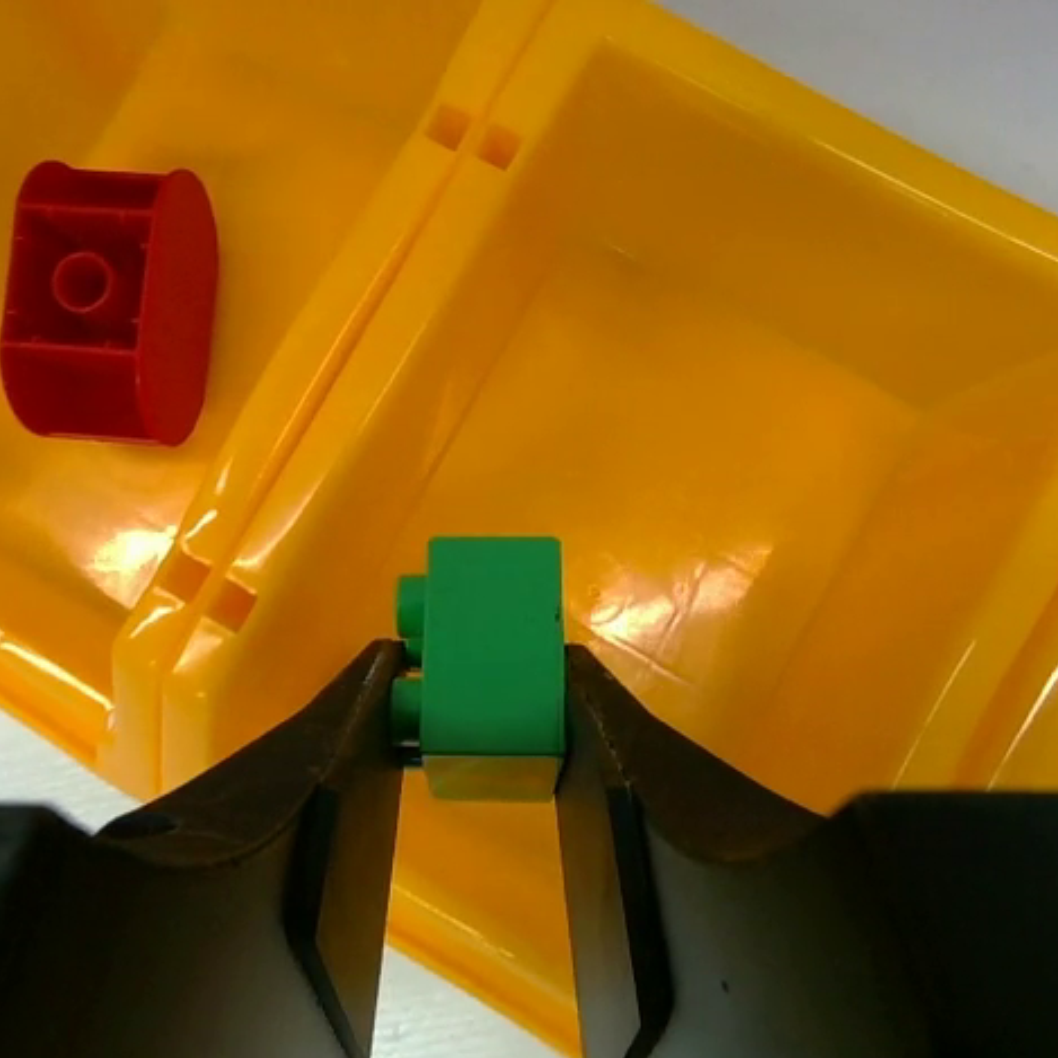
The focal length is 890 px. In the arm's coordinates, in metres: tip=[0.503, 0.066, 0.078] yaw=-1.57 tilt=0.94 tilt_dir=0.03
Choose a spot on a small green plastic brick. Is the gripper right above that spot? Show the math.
Small green plastic brick: at (497, 632)
Going straight down, the gripper lands at: (475, 662)
Error right in the image ≈ 0.005 m
Error up in the image ≈ 0.006 m
Image right, in the arm's axes = (cos(yaw), sin(yaw)) = (cos(-1.57), sin(-1.57)) = (0.001, -1.000)
Image up, in the arm's axes = (-sin(yaw), cos(yaw)) = (1.000, 0.001)
Move = error right · image right + error up · image up = 0.005 · (0.001, -1.000) + 0.006 · (1.000, 0.001) = (0.006, -0.005) m
Target = tip + move = (0.503, 0.066) + (0.006, -0.005) = (0.509, 0.061) m
Length of the move = √(0.006² + (-0.005)²) = 0.008 m
Lined up (within 0.02 m)? 0.008 < 0.02, so yes
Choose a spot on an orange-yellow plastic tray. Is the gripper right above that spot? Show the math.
Orange-yellow plastic tray: at (328, 386)
Going straight down, the gripper lands at: (475, 662)
Error right in the image ≈ -0.024 m
Error up in the image ≈ 0.046 m
Image right, in the arm's axes = (cos(yaw), sin(yaw)) = (cos(-1.57), sin(-1.57)) = (0.001, -1.000)
Image up, in the arm's axes = (-sin(yaw), cos(yaw)) = (1.000, 0.001)
Move = error right · image right + error up · image up = -0.024 · (0.001, -1.000) + 0.046 · (1.000, 0.001) = (0.046, 0.024) m
Target = tip + move = (0.503, 0.066) + (0.046, 0.024) = (0.549, 0.090) m
Length of the move = √(0.046² + 0.024²) = 0.052 m
Lined up (within 0.02 m)? 0.052 ≥ 0.02, so no
